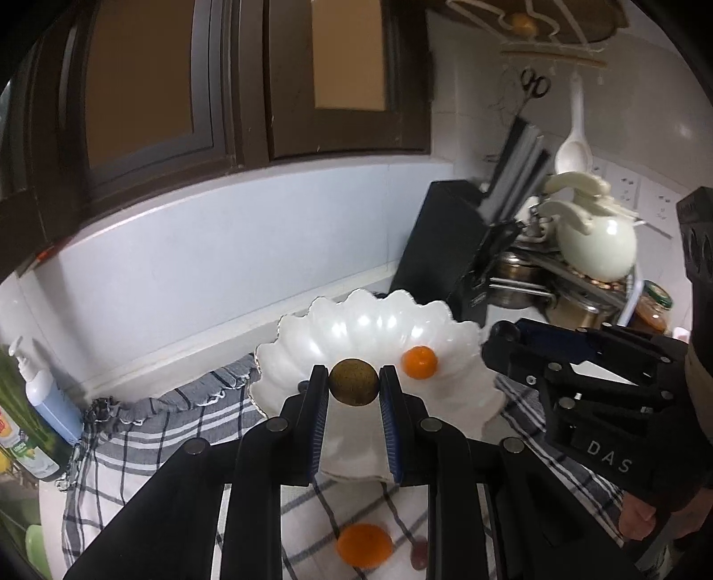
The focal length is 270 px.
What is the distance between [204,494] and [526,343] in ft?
0.569

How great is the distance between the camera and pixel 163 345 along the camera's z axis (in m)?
0.322

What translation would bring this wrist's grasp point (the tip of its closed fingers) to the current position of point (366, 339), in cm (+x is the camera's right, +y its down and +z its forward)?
(2.0, 1.8, 27.0)

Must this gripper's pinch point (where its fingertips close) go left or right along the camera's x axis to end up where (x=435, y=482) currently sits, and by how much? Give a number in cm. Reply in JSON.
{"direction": "right", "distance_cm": 2.3}

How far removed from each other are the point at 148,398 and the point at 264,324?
0.216 meters

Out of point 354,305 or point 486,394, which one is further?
point 354,305

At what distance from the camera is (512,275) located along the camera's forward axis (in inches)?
17.06

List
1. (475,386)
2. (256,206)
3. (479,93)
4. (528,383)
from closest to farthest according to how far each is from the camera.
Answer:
1. (528,383)
2. (475,386)
3. (256,206)
4. (479,93)

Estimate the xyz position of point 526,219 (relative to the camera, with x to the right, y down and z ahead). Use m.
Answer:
(0.301, -0.146, 0.392)

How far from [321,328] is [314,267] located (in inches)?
3.94

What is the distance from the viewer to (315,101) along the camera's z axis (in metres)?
0.352

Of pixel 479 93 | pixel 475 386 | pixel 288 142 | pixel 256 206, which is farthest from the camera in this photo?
pixel 479 93

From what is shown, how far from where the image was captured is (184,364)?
337 mm

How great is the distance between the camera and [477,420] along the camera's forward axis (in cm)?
24.6

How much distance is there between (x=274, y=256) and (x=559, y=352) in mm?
353

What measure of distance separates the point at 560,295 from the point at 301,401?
0.494 m

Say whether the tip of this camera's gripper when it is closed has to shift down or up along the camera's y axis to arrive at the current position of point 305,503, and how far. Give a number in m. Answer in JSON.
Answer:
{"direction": "down", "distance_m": 0.165}

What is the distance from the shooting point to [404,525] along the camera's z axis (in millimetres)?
195

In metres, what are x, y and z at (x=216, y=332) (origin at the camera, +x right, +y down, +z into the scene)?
(-0.200, 0.042, 0.363)

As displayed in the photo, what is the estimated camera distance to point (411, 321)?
39.4 centimetres

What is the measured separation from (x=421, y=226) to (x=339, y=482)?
344 mm

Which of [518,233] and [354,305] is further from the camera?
[354,305]

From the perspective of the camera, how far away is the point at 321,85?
0.344 meters

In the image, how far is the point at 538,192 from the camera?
0.368m

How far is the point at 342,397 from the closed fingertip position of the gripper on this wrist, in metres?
0.018

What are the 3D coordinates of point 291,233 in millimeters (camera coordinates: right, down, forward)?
(-87, -98, 371)

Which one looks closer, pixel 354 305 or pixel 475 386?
pixel 475 386
